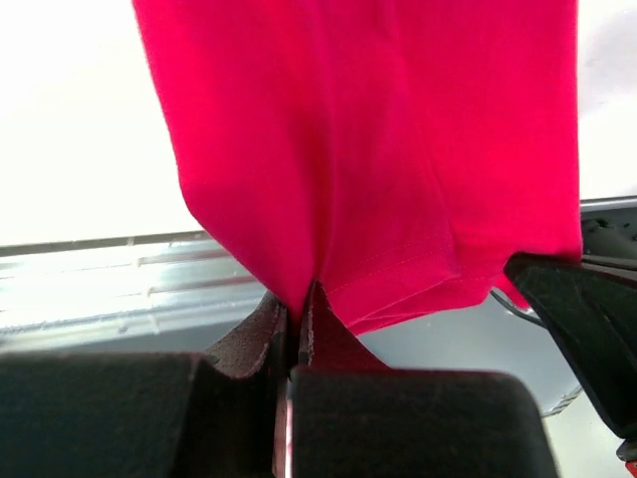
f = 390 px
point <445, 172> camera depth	174 mm
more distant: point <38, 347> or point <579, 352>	point <38, 347>
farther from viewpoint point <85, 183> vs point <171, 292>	point <171, 292>
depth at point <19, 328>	268 mm
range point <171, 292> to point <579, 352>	253 mm
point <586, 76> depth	275 mm
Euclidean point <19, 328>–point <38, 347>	23 mm
